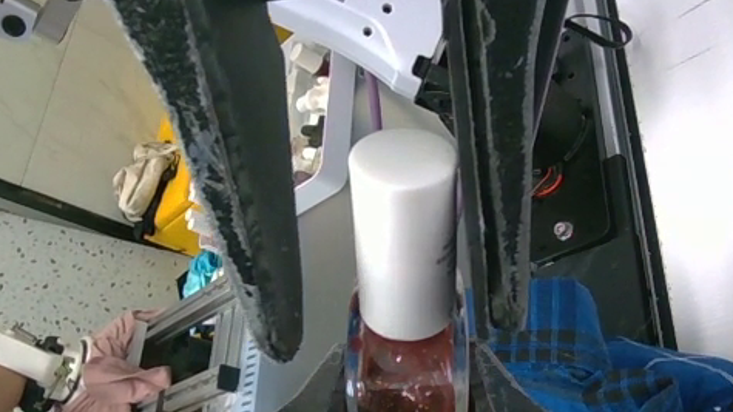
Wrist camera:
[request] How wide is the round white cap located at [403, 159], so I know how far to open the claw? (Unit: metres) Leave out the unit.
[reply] 0.014
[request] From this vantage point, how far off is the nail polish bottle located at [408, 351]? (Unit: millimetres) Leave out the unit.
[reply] 107
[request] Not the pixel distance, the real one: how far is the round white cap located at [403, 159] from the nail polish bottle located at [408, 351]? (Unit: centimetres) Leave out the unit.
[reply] 3.2
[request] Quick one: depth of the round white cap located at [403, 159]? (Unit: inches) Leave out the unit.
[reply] 3.6
